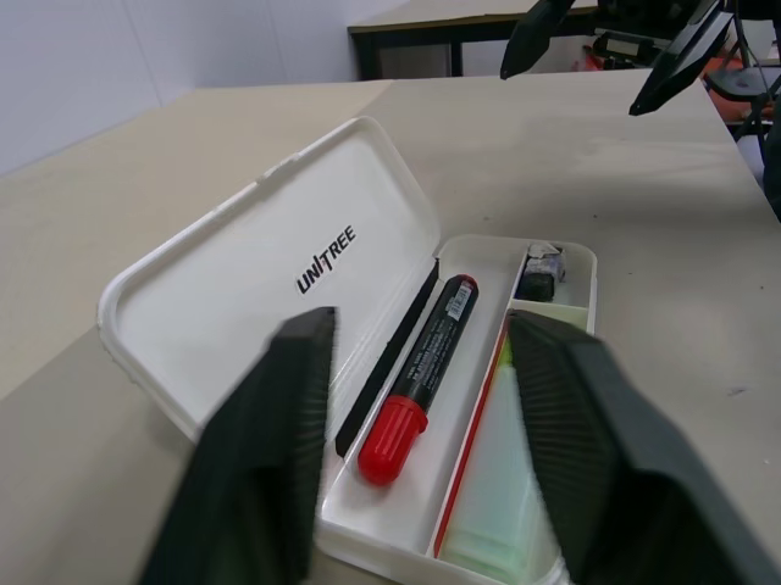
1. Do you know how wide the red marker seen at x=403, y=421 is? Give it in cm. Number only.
1.7
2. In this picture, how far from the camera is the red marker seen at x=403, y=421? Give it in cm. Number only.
19.8
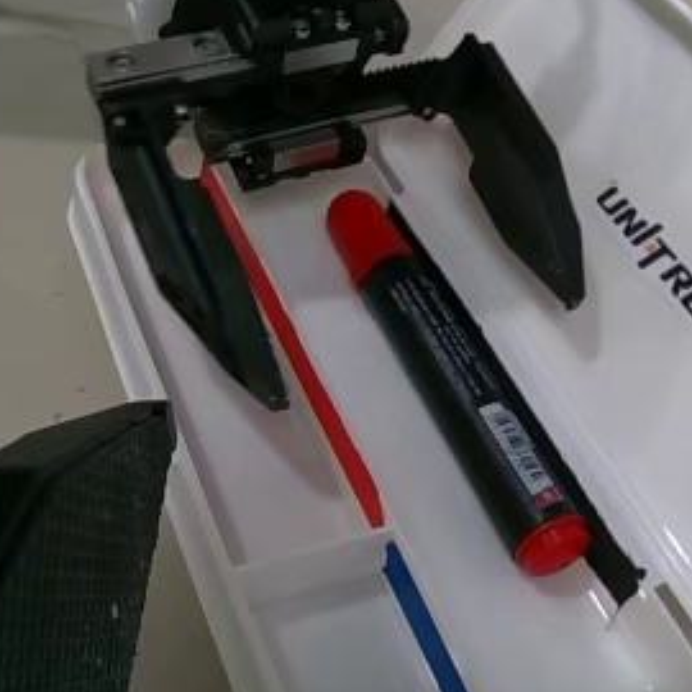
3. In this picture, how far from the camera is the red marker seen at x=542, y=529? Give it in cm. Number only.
21.9
